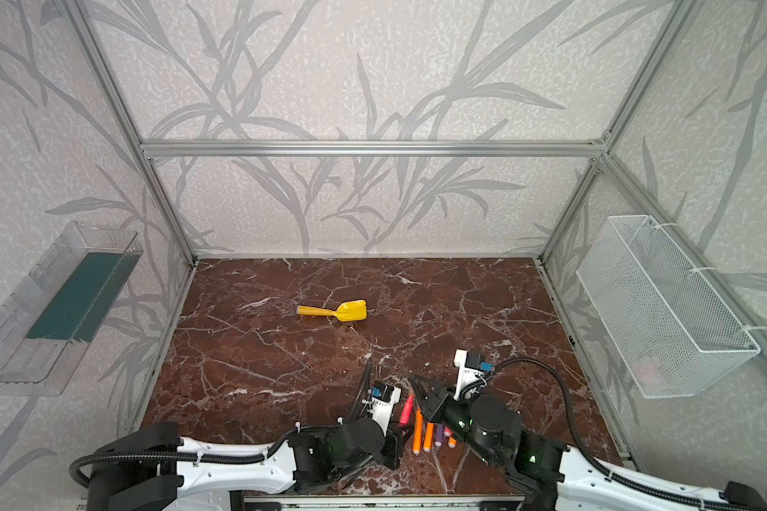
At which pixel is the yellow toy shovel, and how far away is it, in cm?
(351, 310), 109.9 cm
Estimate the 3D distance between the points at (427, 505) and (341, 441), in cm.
35.6
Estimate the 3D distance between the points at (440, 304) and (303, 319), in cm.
40.9
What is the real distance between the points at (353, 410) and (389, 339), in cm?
48.2
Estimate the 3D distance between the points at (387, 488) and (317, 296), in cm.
55.8
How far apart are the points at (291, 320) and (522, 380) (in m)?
0.641
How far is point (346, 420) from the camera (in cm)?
57.9
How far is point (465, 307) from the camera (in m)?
1.105
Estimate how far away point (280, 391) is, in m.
0.940
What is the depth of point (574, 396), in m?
0.932
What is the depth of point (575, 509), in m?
0.616
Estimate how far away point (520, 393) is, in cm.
93.9
